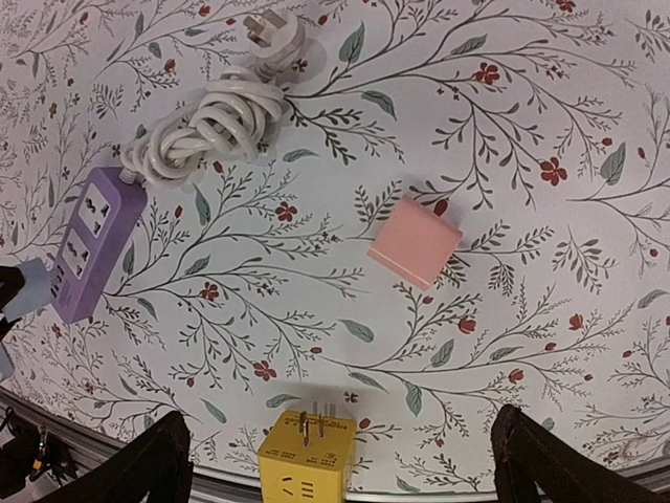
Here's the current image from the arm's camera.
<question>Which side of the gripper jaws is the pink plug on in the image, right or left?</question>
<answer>Right.</answer>
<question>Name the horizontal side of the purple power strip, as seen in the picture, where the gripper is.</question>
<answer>Right.</answer>
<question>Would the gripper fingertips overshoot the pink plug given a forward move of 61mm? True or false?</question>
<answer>False.</answer>
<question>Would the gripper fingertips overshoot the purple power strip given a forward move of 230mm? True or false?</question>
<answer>True.</answer>
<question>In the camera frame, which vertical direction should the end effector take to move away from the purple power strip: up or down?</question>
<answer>Down.</answer>
